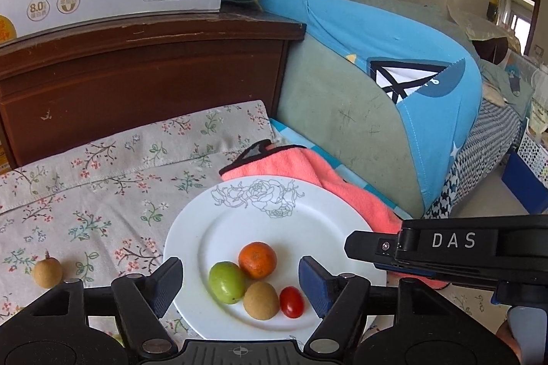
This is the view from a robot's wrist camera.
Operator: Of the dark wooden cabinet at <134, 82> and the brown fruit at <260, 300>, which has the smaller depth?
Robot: The brown fruit
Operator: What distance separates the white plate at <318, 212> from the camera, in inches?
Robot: Around 11.6in
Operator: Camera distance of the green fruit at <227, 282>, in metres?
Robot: Around 0.209m
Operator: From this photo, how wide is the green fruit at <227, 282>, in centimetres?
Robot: Around 3.0cm
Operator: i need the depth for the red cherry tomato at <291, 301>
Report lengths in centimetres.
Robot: Around 20.5cm
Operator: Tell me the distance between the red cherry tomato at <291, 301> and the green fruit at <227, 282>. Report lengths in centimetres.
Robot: Around 5.1cm
